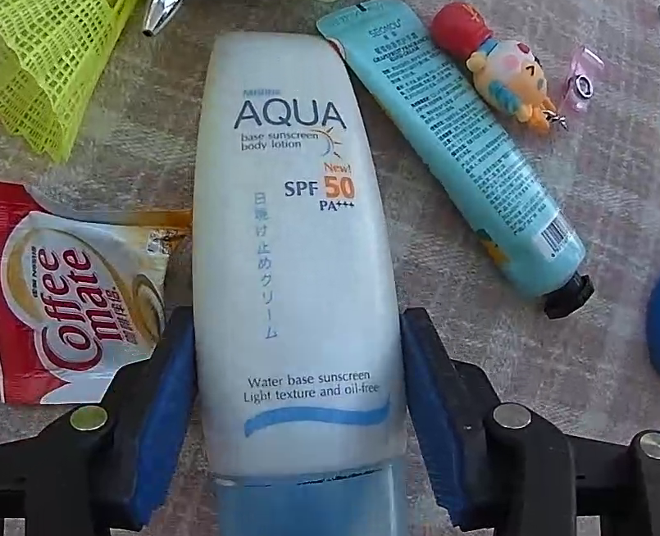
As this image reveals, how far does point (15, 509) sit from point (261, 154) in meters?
0.075

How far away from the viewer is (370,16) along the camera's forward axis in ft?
0.430

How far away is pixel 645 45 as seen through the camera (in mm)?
167

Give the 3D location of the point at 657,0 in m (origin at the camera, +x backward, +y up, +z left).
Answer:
(-0.171, 0.114, -0.154)

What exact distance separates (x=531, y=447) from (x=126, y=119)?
0.127 m

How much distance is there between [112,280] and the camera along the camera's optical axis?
12.1 centimetres

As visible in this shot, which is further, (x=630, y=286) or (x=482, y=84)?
(x=630, y=286)

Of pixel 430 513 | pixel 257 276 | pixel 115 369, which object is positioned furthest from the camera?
pixel 430 513

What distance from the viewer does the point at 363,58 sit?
0.128 metres

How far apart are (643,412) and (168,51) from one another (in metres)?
0.207

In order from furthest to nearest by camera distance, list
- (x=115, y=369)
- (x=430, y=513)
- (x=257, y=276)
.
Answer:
(x=430, y=513) → (x=115, y=369) → (x=257, y=276)

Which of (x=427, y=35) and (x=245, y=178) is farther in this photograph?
(x=427, y=35)

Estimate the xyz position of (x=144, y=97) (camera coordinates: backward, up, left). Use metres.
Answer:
(-0.131, 0.048, 0.053)

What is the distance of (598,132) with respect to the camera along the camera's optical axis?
0.521 ft

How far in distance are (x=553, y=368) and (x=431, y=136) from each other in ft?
0.280

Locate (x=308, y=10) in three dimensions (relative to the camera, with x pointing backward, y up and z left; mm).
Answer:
(-141, 79, 6)

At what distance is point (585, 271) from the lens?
0.507ft

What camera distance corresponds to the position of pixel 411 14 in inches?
5.29

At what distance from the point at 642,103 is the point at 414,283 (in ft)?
0.397

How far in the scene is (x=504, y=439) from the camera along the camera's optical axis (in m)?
0.074

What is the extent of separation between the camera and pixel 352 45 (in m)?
0.128

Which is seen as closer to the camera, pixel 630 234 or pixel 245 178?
pixel 245 178

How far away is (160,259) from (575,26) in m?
0.168
